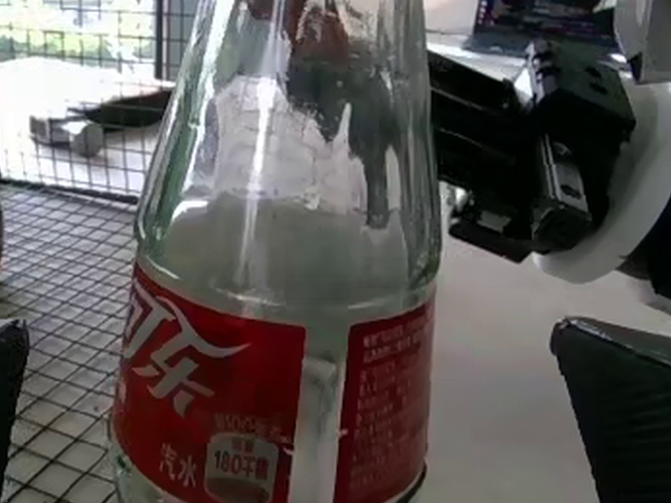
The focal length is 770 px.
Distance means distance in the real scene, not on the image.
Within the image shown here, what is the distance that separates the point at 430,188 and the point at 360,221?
0.052 ft

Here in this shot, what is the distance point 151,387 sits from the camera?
12.0 cm

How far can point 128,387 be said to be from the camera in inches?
4.85

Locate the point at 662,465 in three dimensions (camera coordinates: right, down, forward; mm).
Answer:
(33, 22, 81)

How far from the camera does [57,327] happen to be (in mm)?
303

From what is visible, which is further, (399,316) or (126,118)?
(126,118)

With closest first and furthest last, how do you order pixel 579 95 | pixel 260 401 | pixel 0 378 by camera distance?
pixel 0 378
pixel 260 401
pixel 579 95

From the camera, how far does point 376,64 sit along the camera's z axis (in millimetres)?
115

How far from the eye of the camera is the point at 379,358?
0.387 ft

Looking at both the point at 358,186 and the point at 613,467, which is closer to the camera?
the point at 613,467

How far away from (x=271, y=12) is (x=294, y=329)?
0.046 meters

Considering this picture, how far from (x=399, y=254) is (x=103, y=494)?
0.459 ft

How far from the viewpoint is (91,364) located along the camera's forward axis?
278mm

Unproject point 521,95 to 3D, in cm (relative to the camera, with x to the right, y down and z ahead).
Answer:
(5.1, -4.3, 22.5)

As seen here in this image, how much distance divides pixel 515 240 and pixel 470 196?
0.019 meters

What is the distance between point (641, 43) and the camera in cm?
20.8

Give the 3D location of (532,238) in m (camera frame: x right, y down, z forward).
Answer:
(0.054, -0.003, 0.222)

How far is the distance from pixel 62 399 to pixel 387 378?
17.3 centimetres

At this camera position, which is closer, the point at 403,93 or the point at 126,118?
the point at 403,93

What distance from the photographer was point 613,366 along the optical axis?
93mm

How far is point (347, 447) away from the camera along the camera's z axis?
0.119 m

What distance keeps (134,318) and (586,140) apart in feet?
0.479

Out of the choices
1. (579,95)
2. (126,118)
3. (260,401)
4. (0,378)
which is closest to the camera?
(0,378)
